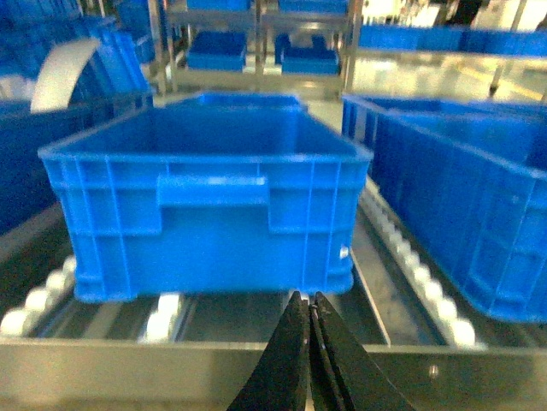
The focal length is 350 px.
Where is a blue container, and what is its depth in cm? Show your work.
Pixel: (231, 199)
Opposite edges: (62, 204), (358, 194)
Size in pixels = sqrt((358 - 62)^2 + (204 - 194)^2) = 296 px
True size ≈ 28.9 cm
Distance = focal length * true size / size in pixels = 350 * 28.9 / 296 = 34.2 cm
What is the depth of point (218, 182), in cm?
31.6
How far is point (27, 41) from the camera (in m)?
0.683
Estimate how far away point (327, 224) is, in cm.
36.0
